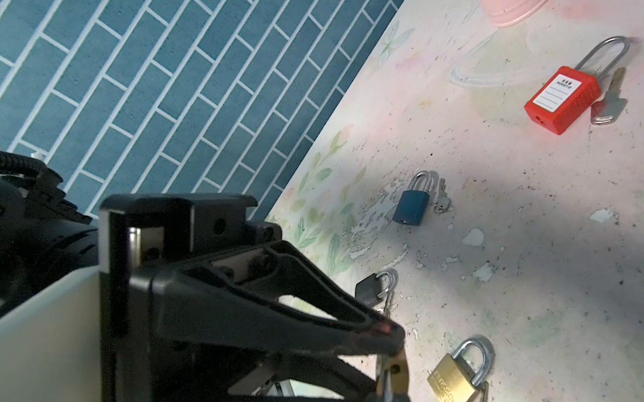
Guess how far the point at (360,20) is from the lens. Answer: 745 millimetres
By how much does the camera's distance to the point at (331,72) exceed its distance to the point at (454,35)? Answer: 282 millimetres
Which of these is closer to the viewer: the point at (224,79) or the point at (444,300)? Answer: the point at (444,300)
Which sits in front relative to the camera, the point at (293,47) or the point at (455,8)? Answer: the point at (455,8)
